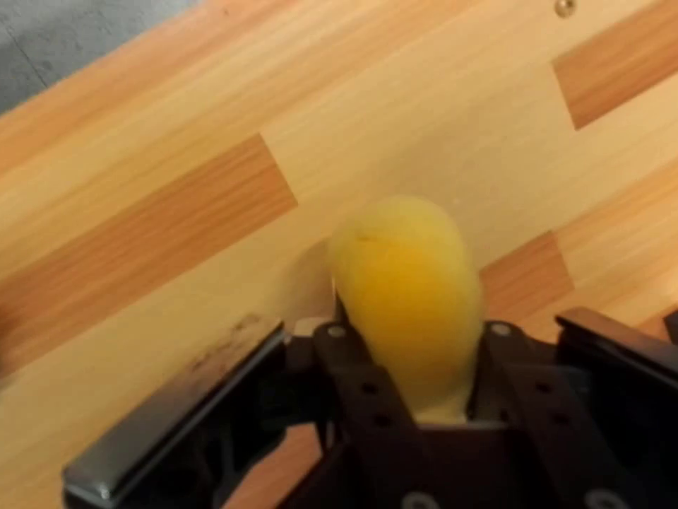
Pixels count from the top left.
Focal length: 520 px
please estimate depth for the surface at (340, 300)

6.4 inches

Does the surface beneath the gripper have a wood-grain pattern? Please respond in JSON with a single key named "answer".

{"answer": "yes"}

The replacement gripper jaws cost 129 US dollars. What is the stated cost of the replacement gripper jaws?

The replacement gripper jaws cost 129 US dollars.

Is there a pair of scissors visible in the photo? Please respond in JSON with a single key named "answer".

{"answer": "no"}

Let me know the depth of the spot near (408, 282).

5.8 inches

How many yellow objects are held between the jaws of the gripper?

One yellow object

Is the surface at (102, 454) less than 2 inches from the camera? Write 1 for yes and 0 for no.

0

